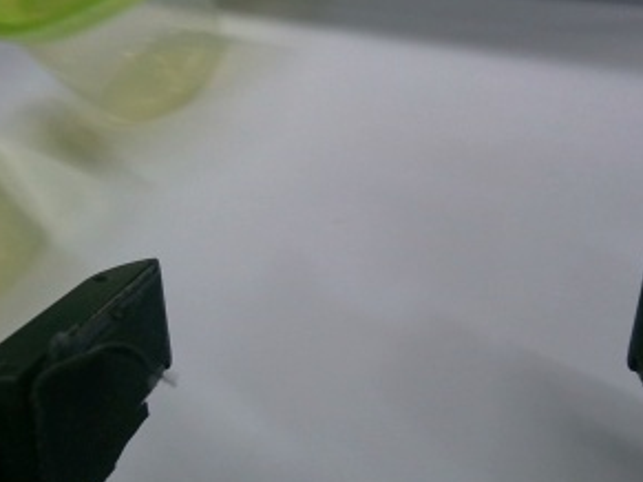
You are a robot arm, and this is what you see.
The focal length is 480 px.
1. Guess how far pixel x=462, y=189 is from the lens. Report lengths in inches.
6.4 in.
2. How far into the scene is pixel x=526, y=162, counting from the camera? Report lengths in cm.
16.0 cm.
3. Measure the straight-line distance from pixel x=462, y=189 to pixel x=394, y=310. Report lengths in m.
0.050 m.
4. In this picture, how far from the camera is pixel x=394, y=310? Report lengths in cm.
14.6 cm.
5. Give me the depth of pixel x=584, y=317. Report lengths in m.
0.126 m.
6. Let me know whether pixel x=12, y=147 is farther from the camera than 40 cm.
No.
